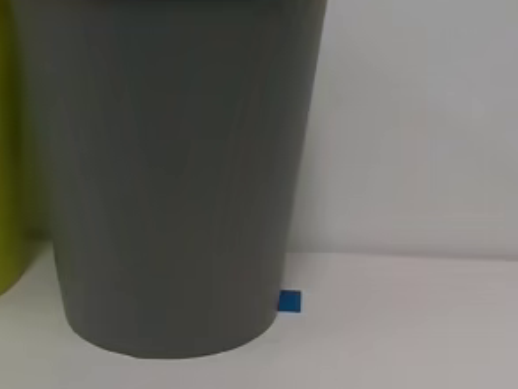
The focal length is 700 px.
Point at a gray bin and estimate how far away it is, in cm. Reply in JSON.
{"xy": [170, 156], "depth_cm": 39.1}
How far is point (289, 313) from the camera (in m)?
0.525
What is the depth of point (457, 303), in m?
0.553
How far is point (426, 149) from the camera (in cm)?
60.4
